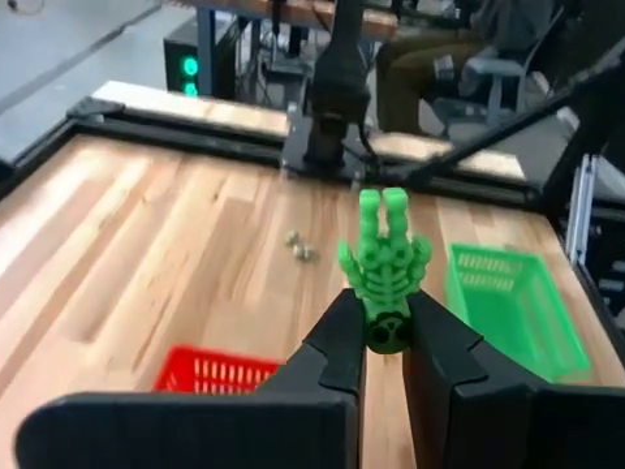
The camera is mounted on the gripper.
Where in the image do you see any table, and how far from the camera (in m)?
(117,248), 0.48 m
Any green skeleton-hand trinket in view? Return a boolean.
True
